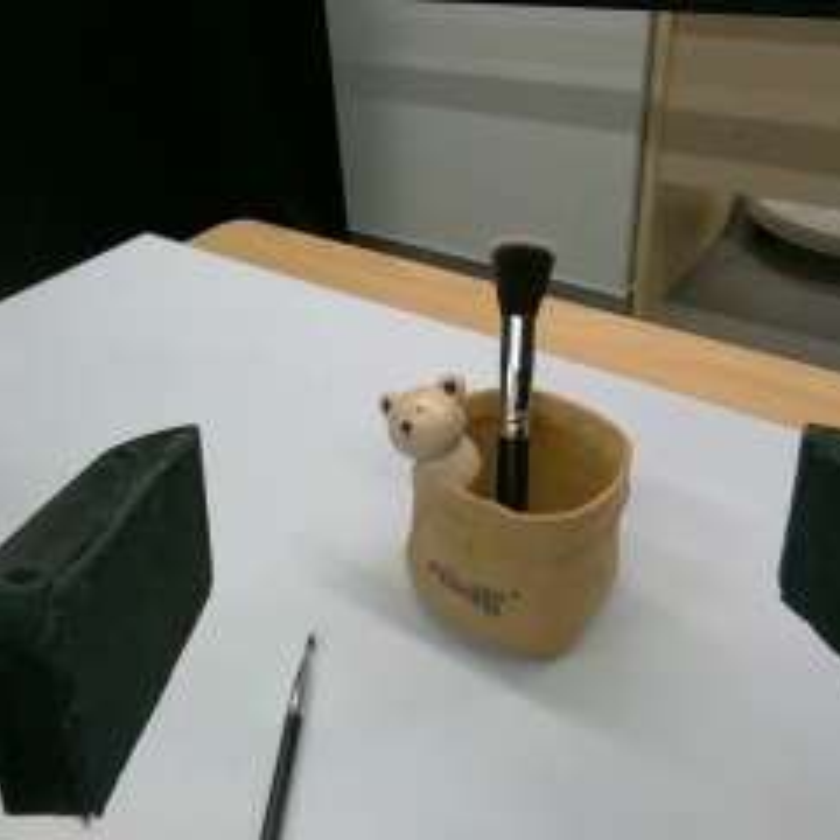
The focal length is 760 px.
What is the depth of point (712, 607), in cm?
30.3
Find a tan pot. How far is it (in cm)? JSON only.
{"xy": [509, 568], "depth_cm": 25.9}
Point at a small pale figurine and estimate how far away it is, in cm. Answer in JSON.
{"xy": [421, 411], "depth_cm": 25.2}
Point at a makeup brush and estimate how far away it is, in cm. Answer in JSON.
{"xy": [519, 253], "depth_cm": 28.2}
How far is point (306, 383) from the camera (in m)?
0.452
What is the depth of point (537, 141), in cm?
152.7
